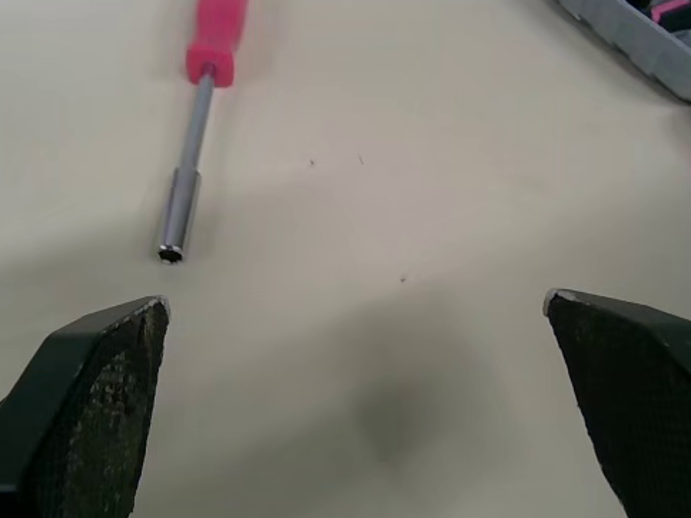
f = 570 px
<question>The spot at [272, 65]: less than 12 centimetres from camera?
[A] Yes [B] No</question>
<answer>B</answer>
<question>How far into the scene is the driver at [208, 70], counting from the camera?
[A] 43.2 centimetres [B] 19.9 centimetres</question>
<answer>B</answer>
<question>distance from camera to the spot at [86, 361]?
[A] 6.6 centimetres [B] 3.8 centimetres</question>
<answer>A</answer>
<question>How much distance separates the camera from the spot at [358, 314]?
[A] 14.9 centimetres [B] 2.1 centimetres [C] 4.0 centimetres [D] 7.7 centimetres</question>
<answer>A</answer>
<question>Please report the distance between the lens and the spot at [245, 115].
[A] 19.3 centimetres [B] 36.1 centimetres</question>
<answer>A</answer>
<question>Find the depth of the spot at [548, 309].
[A] 15.6 centimetres [B] 10.7 centimetres</question>
<answer>B</answer>
<question>The spot at [671, 368] closer than the spot at [424, 274]?
[A] No [B] Yes</question>
<answer>B</answer>
<question>So how far is the driver at [208, 70] from the spot at [245, 115]?
[A] 1.4 centimetres [B] 4.1 centimetres [C] 2.4 centimetres [D] 0.8 centimetres</question>
<answer>C</answer>
